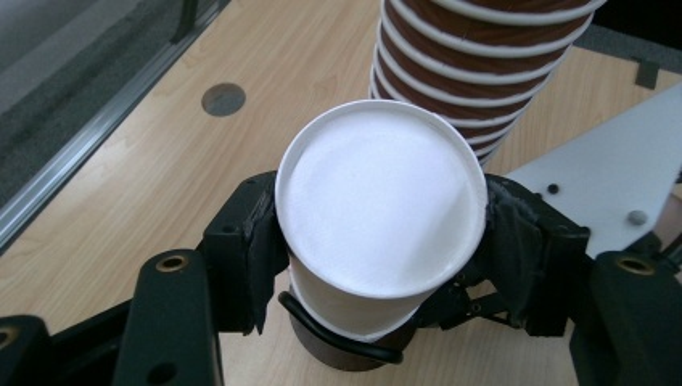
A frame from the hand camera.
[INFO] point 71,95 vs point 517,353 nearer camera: Point 517,353.
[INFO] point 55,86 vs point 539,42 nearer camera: Point 539,42.
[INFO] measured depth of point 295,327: 271 millimeters.
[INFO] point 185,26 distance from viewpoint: 1220 millimeters.
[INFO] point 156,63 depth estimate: 1156 millimeters.
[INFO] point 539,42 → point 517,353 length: 241 millimeters.
